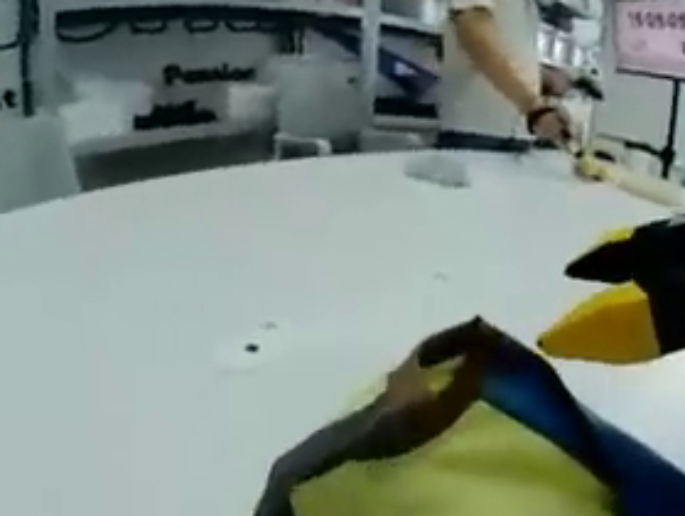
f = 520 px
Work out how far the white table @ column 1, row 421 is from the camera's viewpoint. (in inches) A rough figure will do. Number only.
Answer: 10
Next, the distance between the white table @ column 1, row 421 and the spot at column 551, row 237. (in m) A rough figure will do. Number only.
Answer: 0.68
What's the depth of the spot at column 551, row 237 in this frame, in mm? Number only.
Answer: 693
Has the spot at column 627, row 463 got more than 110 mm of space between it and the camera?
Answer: Yes.
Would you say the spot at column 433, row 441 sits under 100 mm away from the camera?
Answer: No.
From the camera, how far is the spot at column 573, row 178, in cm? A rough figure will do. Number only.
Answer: 122
